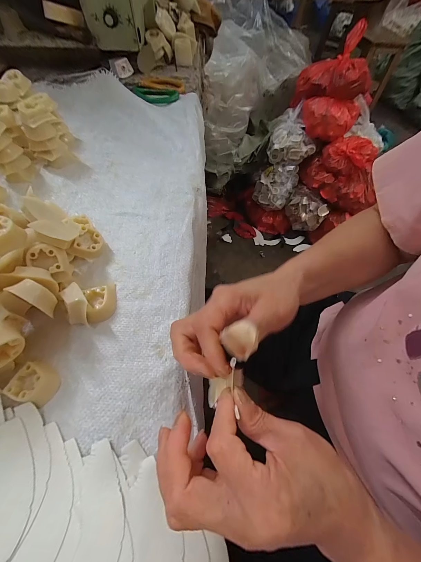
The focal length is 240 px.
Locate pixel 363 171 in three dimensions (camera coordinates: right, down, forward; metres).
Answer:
(0.655, -0.467, 1.019)

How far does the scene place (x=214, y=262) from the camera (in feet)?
3.78

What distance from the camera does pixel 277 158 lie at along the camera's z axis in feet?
3.58

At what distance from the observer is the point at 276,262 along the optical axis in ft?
3.82

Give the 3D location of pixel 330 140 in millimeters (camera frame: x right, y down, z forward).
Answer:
(518, -603, 1024)

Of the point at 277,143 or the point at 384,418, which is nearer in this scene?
the point at 384,418

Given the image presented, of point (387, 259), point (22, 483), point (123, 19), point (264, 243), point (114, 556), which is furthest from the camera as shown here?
point (264, 243)

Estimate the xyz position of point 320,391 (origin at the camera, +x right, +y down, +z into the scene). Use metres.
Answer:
(0.135, 0.135, 0.291)

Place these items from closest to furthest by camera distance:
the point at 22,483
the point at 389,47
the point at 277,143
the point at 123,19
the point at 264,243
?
the point at 22,483
the point at 123,19
the point at 277,143
the point at 264,243
the point at 389,47

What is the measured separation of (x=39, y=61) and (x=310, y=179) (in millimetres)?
998

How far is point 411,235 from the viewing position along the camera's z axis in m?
0.23

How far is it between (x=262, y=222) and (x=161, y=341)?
1084 millimetres

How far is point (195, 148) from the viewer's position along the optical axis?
40.7 cm

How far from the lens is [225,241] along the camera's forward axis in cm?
120.9

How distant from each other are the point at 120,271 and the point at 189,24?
63.8 centimetres

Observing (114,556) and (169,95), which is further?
(169,95)

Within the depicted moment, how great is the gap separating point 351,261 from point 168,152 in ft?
1.10

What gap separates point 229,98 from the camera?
922mm

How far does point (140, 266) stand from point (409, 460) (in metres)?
0.31

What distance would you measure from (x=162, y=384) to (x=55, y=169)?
1.242ft

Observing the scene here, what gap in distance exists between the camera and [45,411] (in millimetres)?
221

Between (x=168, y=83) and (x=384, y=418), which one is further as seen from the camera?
(x=168, y=83)

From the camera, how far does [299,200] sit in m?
1.13
